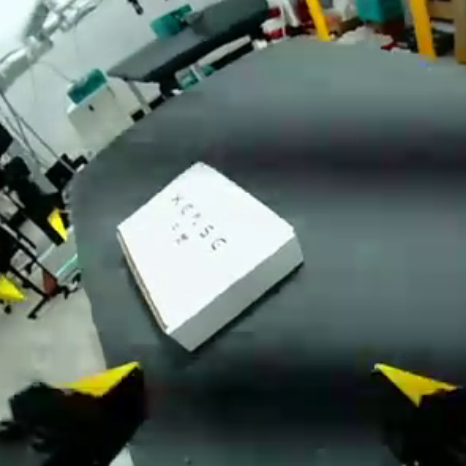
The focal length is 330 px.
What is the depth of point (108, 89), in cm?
241.9
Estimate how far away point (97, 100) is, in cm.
241.5
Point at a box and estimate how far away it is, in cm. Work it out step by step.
Pixel: (206, 253)
Edge pixels: (144, 298), (261, 202)
Size in the image = sqrt((261 - 144)^2 + (298 - 202)^2) = 151 px
True size ≈ 15.2 cm
Depth = focal length * true size / size in the image = 330 * 15.2 / 151 = 33.2 cm
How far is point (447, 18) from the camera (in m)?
1.797
